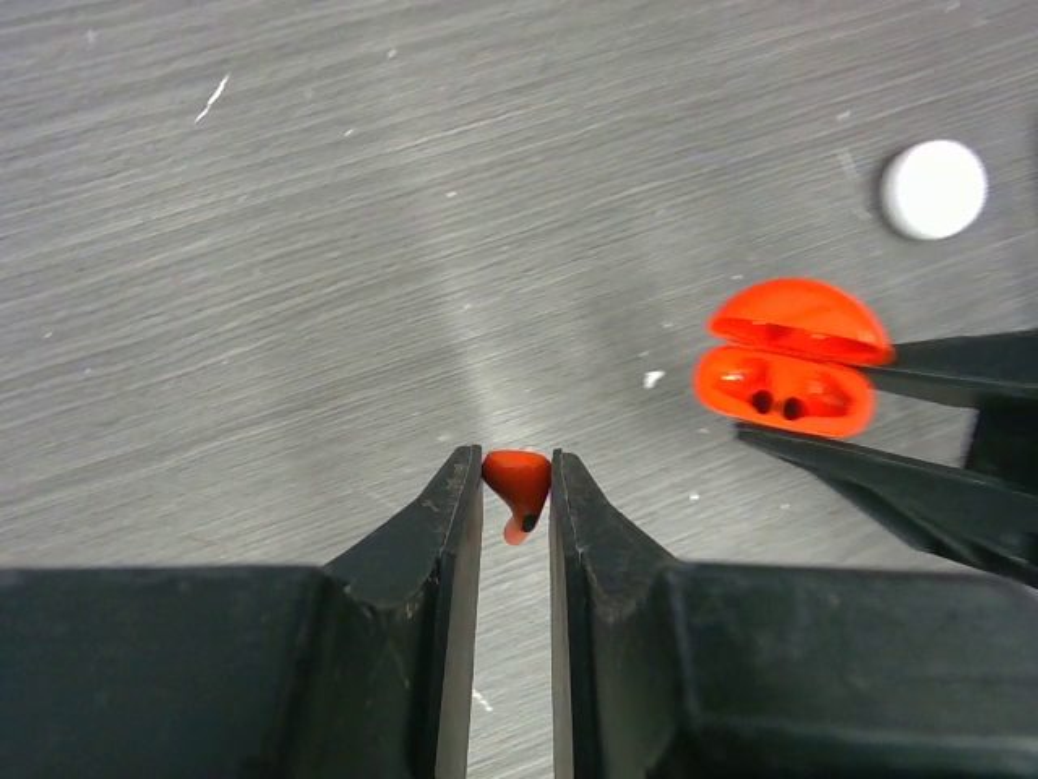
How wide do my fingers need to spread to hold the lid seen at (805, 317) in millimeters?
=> ~20mm
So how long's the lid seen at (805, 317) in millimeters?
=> ~41mm
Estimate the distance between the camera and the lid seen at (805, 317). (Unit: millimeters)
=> ~168mm
